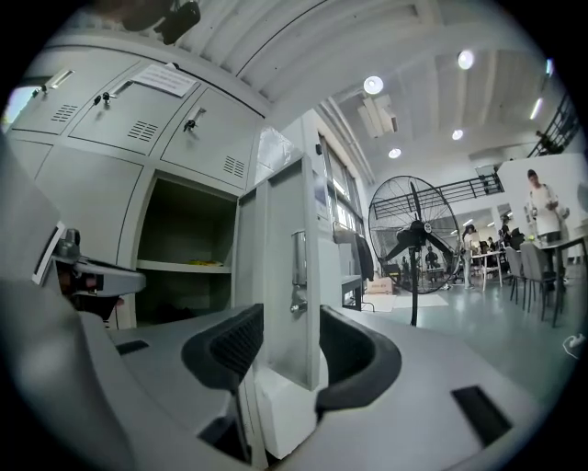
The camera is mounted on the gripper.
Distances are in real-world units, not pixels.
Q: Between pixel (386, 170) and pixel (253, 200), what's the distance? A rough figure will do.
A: 6.14 m
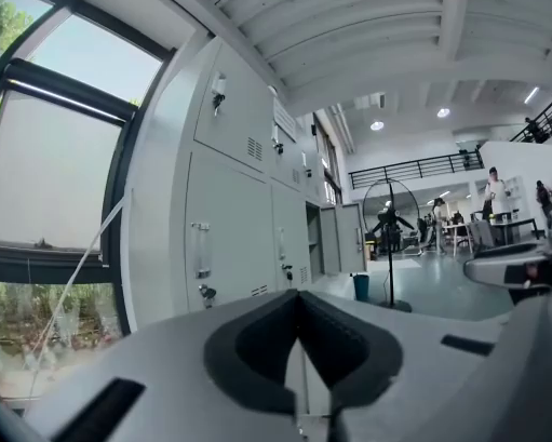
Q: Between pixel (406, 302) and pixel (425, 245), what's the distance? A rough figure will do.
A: 3.35 m
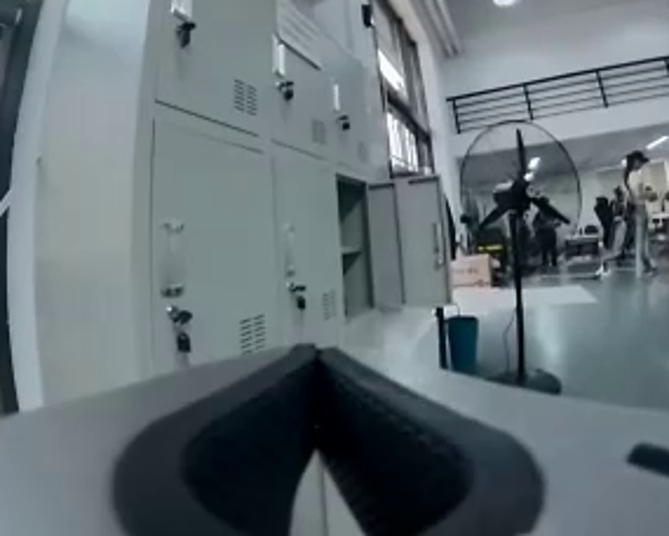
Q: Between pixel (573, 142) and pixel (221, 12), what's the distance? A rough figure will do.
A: 6.45 m
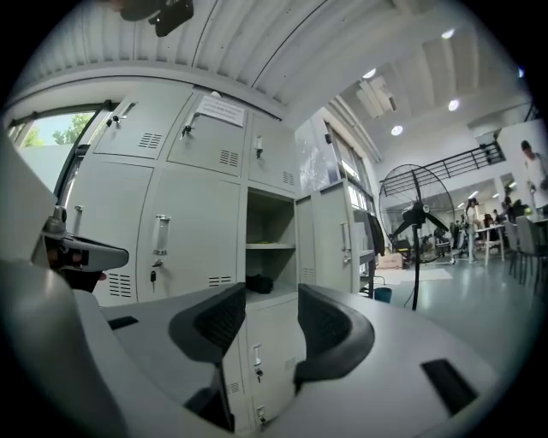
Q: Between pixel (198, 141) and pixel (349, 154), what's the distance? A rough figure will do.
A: 5.01 m
